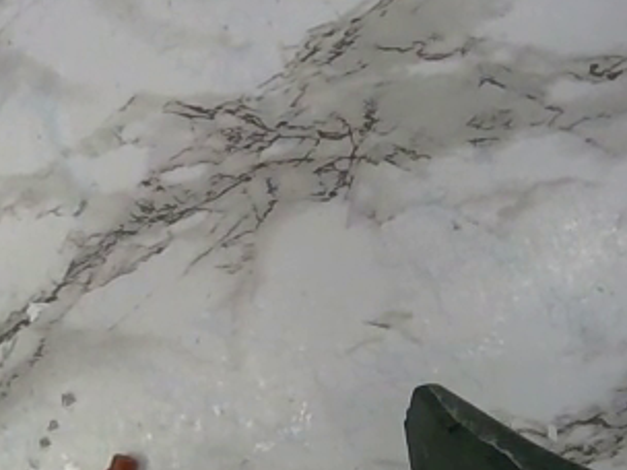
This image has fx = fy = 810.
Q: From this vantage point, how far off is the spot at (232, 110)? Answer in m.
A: about 0.298 meters
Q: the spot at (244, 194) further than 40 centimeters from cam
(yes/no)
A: no
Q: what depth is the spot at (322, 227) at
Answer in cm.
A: about 28.3 centimeters
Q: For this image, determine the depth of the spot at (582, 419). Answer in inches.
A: about 10.0 inches
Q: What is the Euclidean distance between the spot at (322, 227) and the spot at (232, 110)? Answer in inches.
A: about 2.2 inches
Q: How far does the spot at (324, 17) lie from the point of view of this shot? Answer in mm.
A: about 296 millimeters
